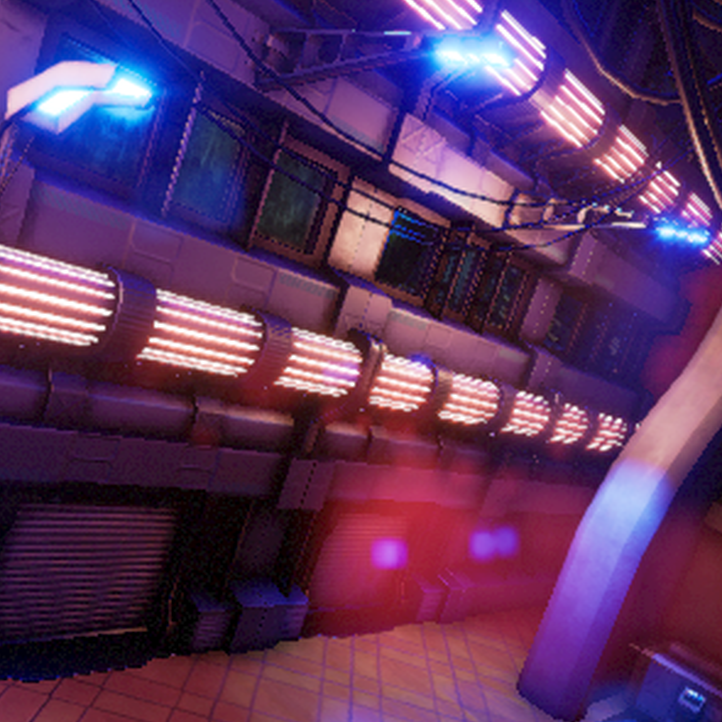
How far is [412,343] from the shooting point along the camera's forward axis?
11.8 metres

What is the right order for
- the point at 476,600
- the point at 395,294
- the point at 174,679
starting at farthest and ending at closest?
the point at 476,600 > the point at 395,294 > the point at 174,679

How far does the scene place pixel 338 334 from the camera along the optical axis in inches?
415

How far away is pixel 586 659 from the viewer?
11.9 m

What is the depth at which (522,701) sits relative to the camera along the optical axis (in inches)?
482

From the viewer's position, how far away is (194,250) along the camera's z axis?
8928 millimetres

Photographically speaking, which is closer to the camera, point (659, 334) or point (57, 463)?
point (57, 463)

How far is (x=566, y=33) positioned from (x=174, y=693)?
10.8m

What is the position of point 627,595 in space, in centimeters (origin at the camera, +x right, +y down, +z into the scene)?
(426, 377, 1188)

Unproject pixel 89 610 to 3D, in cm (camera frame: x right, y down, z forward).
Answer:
(-345, 324, 994)

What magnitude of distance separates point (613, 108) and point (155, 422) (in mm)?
8524

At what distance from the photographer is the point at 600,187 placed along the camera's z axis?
1419 cm

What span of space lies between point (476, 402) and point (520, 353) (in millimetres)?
1928

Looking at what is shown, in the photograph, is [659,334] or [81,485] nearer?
[81,485]

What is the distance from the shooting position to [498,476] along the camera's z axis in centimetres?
1457

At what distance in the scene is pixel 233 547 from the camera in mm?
10771

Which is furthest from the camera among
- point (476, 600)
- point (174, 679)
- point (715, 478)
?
point (476, 600)

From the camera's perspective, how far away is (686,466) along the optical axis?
12.1 meters

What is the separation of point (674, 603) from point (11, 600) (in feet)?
37.9

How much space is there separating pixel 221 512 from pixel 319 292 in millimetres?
3370

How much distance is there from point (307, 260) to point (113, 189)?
2.81m

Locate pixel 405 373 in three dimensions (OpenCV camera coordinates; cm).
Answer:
(65, 23, 1104)

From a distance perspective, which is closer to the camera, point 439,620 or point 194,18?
point 194,18
